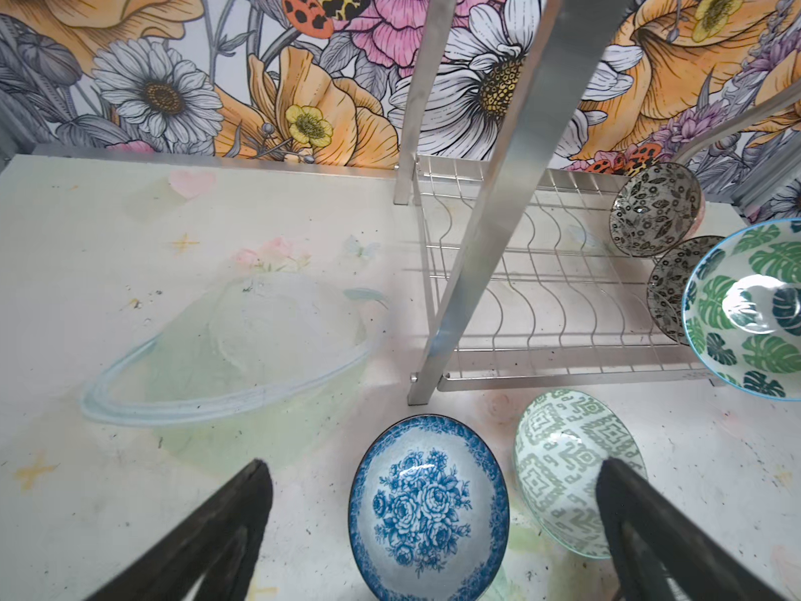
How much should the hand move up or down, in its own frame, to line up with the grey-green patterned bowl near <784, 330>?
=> 0.063 m down
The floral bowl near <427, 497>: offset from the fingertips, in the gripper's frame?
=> 0.006 m left, 0.189 m down and 0.122 m forward
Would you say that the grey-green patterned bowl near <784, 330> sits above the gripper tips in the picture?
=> Yes
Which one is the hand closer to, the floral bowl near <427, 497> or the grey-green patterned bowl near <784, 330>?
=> The floral bowl
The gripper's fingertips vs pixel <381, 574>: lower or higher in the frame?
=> Higher
